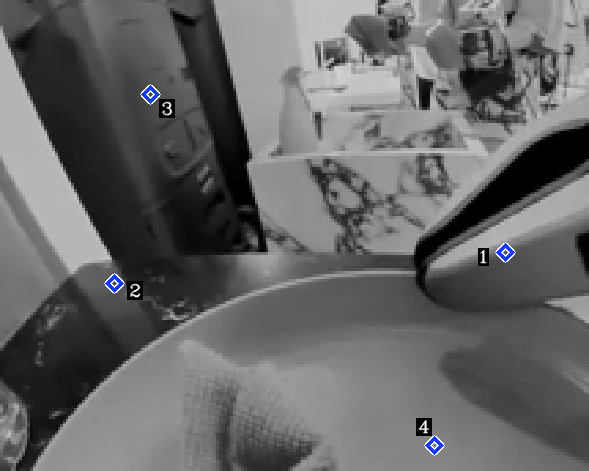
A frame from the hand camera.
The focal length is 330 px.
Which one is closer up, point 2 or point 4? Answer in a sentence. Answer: Point 4 is in front.
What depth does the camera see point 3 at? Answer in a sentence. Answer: I'd say 770 millimetres.
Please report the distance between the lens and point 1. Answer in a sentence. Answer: The depth is 103 millimetres.
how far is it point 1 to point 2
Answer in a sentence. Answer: It comes to 281 millimetres.
